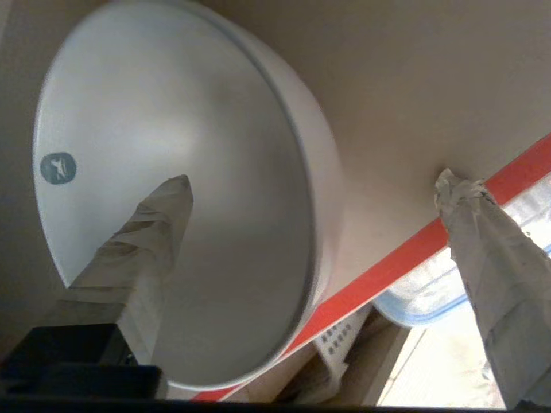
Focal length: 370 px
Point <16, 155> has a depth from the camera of 11 inches.
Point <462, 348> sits 24 inches from the camera.
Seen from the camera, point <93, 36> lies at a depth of 5 inches.
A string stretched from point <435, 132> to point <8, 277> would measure 14 inches.
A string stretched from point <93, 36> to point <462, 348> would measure 27 inches.
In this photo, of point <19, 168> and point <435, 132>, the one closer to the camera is point <435, 132>.
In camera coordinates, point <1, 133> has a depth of 11 inches.
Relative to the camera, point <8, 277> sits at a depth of 13 inches.
